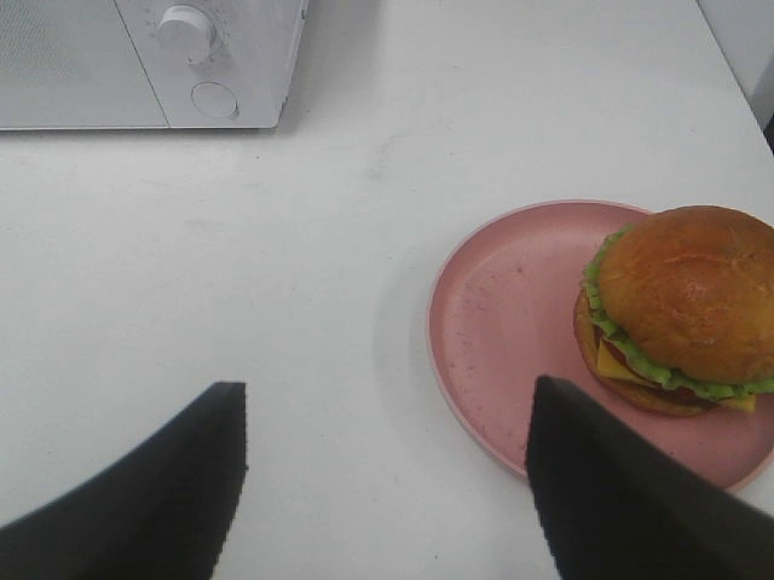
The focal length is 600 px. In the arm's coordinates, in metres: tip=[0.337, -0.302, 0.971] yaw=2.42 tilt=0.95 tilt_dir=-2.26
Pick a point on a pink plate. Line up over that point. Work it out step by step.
Pink plate: pixel (508, 314)
Spot straight below the gripper: (400, 578)
Gap right in the image ≈ 0.075 m
Gap up in the image ≈ 0.154 m
Image right, in the arm's axes = (cos(yaw), sin(yaw)) = (cos(2.42), sin(2.42)) = (-0.751, 0.661)
Image up, in the arm's axes = (-sin(yaw), cos(yaw)) = (-0.661, -0.751)
Move = gap right · image right + gap up · image up = 0.075 · (-0.751, 0.661) + 0.154 · (-0.661, -0.751) = (-0.158, -0.066) m
Target = tip + move = (0.337, -0.302) + (-0.158, -0.066) = (0.179, -0.368) m
Length of the move = √((-0.158)² + (-0.066)²) = 0.171 m
Lined up before the move (within 0.02 m)? 0.171 ≥ 0.02, so no
